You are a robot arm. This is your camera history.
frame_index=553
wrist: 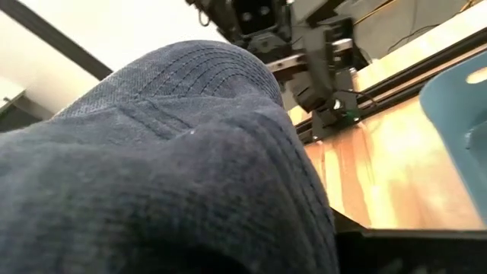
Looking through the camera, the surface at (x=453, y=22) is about 55.8cm away.
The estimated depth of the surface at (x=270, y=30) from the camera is 28.0cm.
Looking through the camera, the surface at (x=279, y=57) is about 27.6cm away.
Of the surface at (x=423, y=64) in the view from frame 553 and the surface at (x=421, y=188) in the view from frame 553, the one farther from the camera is the surface at (x=423, y=64) in the view from frame 553.
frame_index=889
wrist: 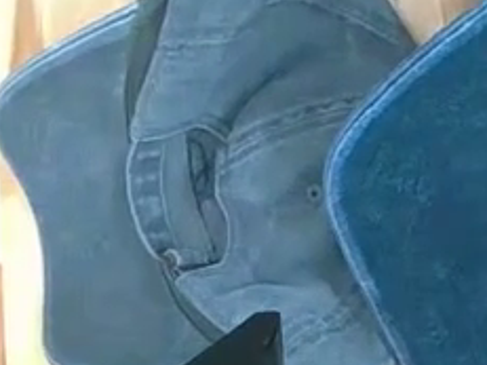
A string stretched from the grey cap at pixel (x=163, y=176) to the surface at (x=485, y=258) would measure 16.1cm.
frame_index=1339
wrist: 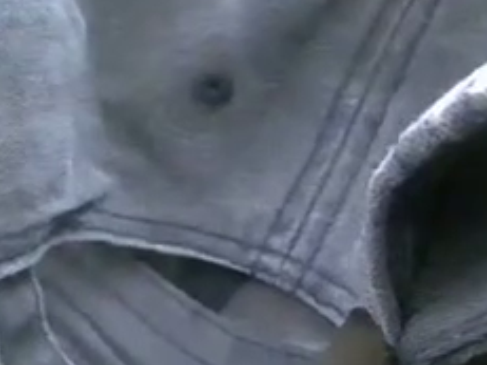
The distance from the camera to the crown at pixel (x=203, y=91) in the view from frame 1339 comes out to 17.1cm.
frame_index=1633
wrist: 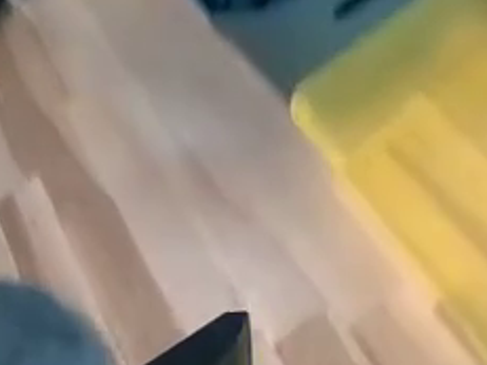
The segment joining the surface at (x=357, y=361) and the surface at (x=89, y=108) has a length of 32.9cm.
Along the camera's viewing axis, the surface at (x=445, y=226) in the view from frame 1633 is 41.8cm out.
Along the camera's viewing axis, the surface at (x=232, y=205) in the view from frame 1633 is 49.6cm out.
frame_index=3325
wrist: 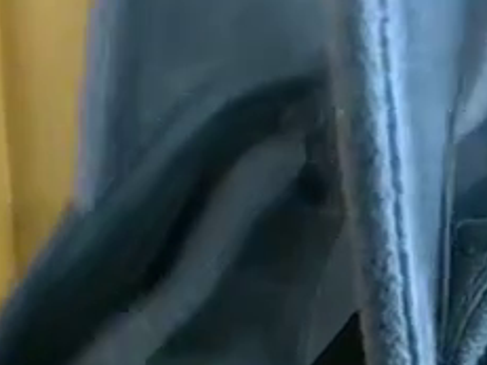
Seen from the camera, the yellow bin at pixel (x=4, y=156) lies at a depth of 19.7cm.
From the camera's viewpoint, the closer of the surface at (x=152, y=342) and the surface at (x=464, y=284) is the surface at (x=464, y=284).
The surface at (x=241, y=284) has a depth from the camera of 16.5cm.
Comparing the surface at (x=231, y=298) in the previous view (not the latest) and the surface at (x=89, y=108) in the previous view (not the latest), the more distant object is the surface at (x=89, y=108) in the previous view (not the latest).
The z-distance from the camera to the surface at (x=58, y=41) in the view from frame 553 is 56.5cm.
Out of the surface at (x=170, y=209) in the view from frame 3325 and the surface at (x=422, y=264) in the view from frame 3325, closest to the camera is the surface at (x=422, y=264) in the view from frame 3325.
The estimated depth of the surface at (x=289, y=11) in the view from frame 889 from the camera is 29.1cm.
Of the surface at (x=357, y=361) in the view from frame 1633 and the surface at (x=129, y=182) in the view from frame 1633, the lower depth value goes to the surface at (x=357, y=361) in the view from frame 1633.
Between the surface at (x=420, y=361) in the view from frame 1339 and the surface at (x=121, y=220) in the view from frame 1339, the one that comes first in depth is the surface at (x=420, y=361) in the view from frame 1339.
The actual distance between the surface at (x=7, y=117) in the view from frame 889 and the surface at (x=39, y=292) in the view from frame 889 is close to 10.0cm.
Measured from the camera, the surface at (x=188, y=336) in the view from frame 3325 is 16.6cm away.
